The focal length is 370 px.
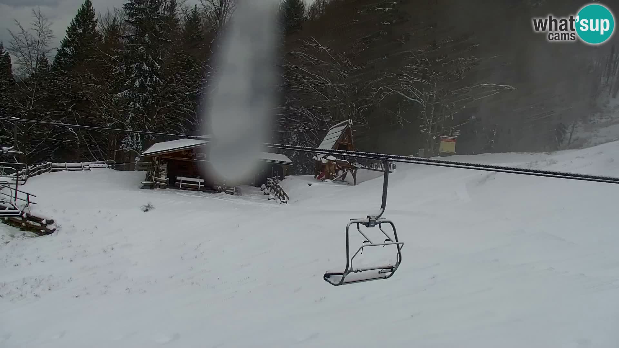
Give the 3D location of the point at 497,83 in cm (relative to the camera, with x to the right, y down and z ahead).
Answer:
(1310, -627, 2589)

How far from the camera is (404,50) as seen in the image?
26.2 metres

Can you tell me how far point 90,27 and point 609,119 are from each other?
1667 inches

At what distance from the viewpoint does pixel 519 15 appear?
83.4 ft

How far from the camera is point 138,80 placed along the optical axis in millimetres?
26766

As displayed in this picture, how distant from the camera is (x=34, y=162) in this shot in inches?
1172

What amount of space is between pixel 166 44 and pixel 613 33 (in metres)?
32.1

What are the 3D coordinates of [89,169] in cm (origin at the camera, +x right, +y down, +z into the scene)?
(-1608, -34, 2717)

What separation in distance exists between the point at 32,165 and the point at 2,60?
1219cm

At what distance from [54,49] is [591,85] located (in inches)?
1631

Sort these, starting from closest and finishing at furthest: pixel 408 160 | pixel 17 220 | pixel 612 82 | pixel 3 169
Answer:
pixel 408 160 → pixel 17 220 → pixel 3 169 → pixel 612 82

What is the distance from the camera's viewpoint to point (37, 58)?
90.9 feet

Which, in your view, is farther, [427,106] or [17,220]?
[427,106]

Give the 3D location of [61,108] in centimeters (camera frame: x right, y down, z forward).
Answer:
(-2011, -534, 3011)

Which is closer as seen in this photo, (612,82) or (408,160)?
(408,160)

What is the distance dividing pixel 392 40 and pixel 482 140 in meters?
10.6

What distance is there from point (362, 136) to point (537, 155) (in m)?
13.3

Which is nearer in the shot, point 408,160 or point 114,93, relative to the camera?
point 408,160

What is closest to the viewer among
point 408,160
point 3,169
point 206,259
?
point 408,160

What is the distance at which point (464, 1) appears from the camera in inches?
1014

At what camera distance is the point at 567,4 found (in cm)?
2358

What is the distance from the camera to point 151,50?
1056 inches

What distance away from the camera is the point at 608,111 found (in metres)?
26.9
